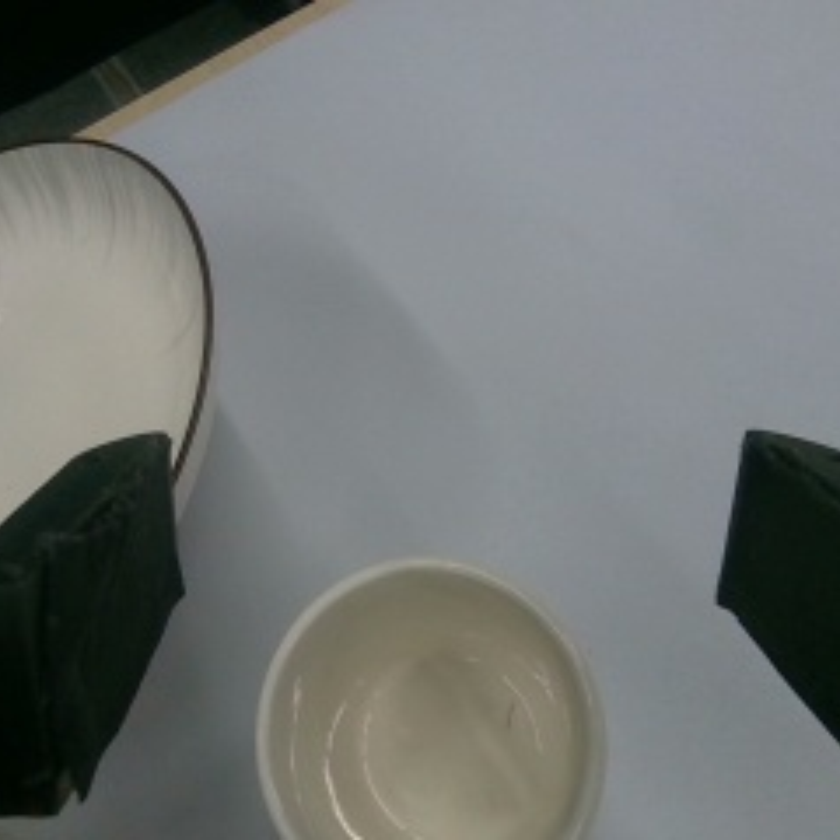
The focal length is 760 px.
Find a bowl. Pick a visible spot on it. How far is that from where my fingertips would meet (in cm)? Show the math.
Where the fingertips would meet: at (440, 465), depth ≈ 11.2 cm
Bowl: at (428, 712), depth ≈ 19.5 cm
Forward = object depth - fingertip depth = 19.5 - 11.2 = 8.3 cm
Right of the fingertips ≈ 0.4 cm
Down from the fingertips ≈ 6.8 cm
Distance = √(forward² + right² + down²) = √(8.3² + 0.4² + 6.8²) = 10.7 cm
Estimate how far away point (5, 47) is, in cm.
99.1
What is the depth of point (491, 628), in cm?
14.8
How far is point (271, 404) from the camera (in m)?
0.249
